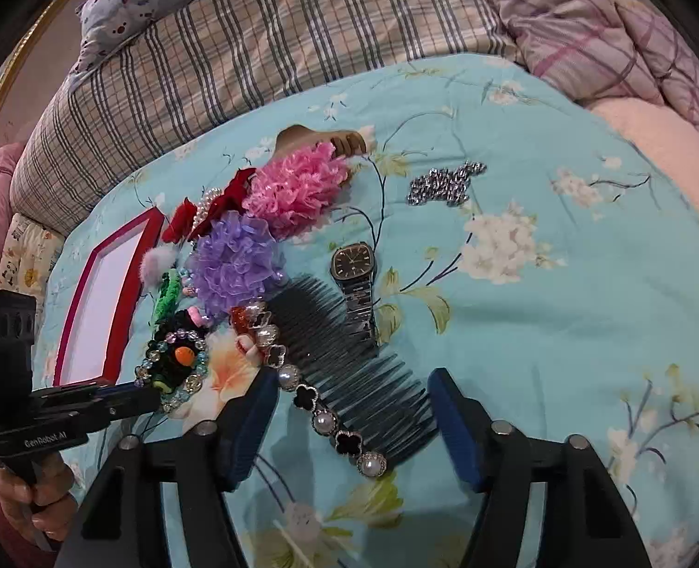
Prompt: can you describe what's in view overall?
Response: a black gripper is reaching over a pile of accessories, including a decorated hair comb, a watch, ruffled pink and purple hair ties and a beaded bracelet. a silvery chain lies off to the right and a white tray with a red rim sits on the left. plaid fabric and some other bedding are at the back.

Prompt: What distance separates the spot at pixel (492, 261) from the spot at pixel (396, 255)? Use centimeters. Leave out the unit.
Response: 6.1

Prompt: Estimate, in the real 3D scene, the distance from the black hair comb at (346, 374) to the wristwatch at (355, 276). Use centimeters. Leave out the unit.
Response: 7.9

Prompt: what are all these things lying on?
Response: a light blue floral bedsheet

Prompt: How far is the spot at pixel (585, 340) from where the picture was taken? Use centimeters. Leave out the unit.
Response: 10.2

Prompt: How much farther away does the wristwatch at (355, 276) sit than the black hair comb at (346, 374)? Use centimeters. Leave out the unit.
Response: 6.7

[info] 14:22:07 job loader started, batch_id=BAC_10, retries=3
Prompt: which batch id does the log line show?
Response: BAC_10

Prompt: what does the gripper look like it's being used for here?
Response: it looks like a hand-held gripper is being lined up to pick up a hair accessory from the bed.

